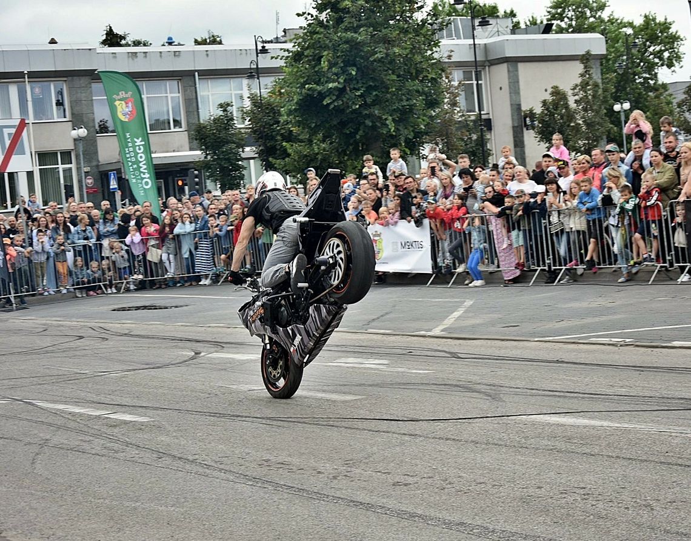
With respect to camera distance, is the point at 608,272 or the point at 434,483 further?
the point at 608,272

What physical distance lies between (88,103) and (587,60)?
2829 centimetres

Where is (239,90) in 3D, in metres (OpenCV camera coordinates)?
(-6.41, -10.86, 62.78)

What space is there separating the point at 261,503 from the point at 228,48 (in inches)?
2288

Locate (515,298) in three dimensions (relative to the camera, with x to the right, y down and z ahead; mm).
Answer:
(2655, 431, 16281)

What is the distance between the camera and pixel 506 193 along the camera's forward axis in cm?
1881

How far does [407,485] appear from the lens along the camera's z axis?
557cm

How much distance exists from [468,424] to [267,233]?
16301mm

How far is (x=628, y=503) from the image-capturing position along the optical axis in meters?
4.89

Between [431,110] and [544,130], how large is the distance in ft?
77.7

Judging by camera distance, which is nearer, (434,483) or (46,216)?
(434,483)

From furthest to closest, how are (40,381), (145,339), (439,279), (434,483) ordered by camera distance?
1. (439,279)
2. (145,339)
3. (40,381)
4. (434,483)

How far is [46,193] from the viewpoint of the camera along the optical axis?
183 feet

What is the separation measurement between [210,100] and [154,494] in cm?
5754

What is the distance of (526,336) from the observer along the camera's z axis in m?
12.1

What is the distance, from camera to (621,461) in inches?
224

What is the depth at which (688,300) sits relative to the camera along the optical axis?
13.6 metres

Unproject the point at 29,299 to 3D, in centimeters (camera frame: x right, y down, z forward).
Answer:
(-770, 72, 2539)

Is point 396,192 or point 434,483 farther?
point 396,192

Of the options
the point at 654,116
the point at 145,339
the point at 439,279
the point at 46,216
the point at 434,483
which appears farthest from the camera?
the point at 654,116

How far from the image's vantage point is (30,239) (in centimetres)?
2550

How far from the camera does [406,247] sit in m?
20.5

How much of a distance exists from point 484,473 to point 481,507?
2.18 feet
